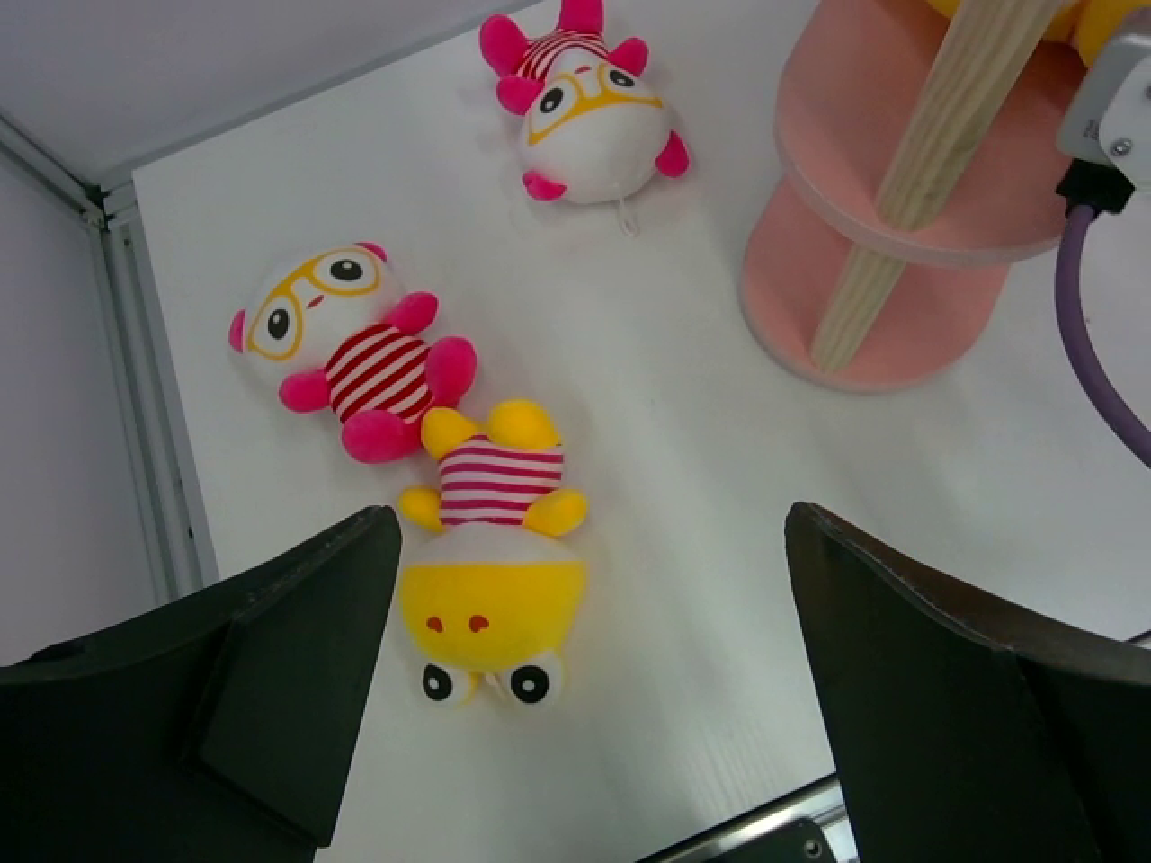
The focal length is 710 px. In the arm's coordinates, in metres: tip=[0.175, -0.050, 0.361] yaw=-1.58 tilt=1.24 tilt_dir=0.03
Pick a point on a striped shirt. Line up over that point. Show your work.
Striped shirt: at (490, 480)
Spot straight below the gripper: (654, 646)
Gap right in the picture ≈ -0.099 m
Gap up in the picture ≈ 0.098 m
Picture right, in the arm's axes = (cos(yaw), sin(yaw)) = (cos(-1.58), sin(-1.58)) = (-0.009, -1.000)
Picture up, in the arm's axes = (-sin(yaw), cos(yaw)) = (1.000, -0.009)
Move = gap right × picture right + gap up × picture up = -0.099 × (-0.009, -1.000) + 0.098 × (1.000, -0.009) = (0.099, 0.098) m
New position = tip + move = (0.175, -0.050) + (0.099, 0.098) = (0.274, 0.048) m
Length of the move = √(0.099² + 0.098²) = 0.139 m
Lined up before the move (within 0.02 m)? 0.139 ≥ 0.02, so no
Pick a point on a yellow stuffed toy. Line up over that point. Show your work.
Yellow stuffed toy: at (493, 592)
Spot straight below the gripper: (654, 646)
Gap right in the picture ≈ -0.089 m
Gap up in the picture ≈ 0.025 m
Picture right, in the arm's axes = (cos(yaw), sin(yaw)) = (cos(-1.58), sin(-1.58)) = (-0.009, -1.000)
Picture up, in the arm's axes = (-sin(yaw), cos(yaw)) = (1.000, -0.009)
Move = gap right × picture right + gap up × picture up = -0.089 × (-0.009, -1.000) + 0.025 × (1.000, -0.009) = (0.026, 0.089) m
New position = tip + move = (0.175, -0.050) + (0.026, 0.089) = (0.201, 0.039) m
Length of the move = √(0.026² + 0.089²) = 0.093 m
Lined up before the move (within 0.02 m)? 0.093 ≥ 0.02, so no
